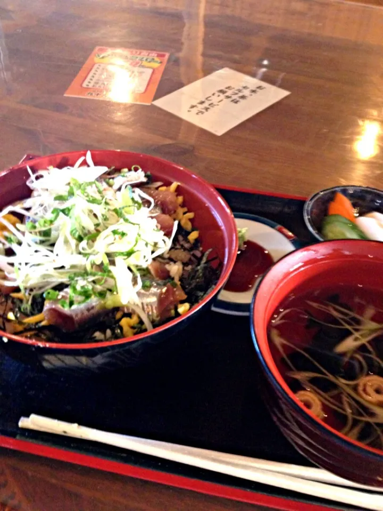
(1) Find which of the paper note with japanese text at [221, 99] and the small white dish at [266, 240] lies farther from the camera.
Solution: The paper note with japanese text.
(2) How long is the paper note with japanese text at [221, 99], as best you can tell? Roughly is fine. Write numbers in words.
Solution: Fourteen centimetres.
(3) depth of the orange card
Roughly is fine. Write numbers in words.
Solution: Sixty-six centimetres.
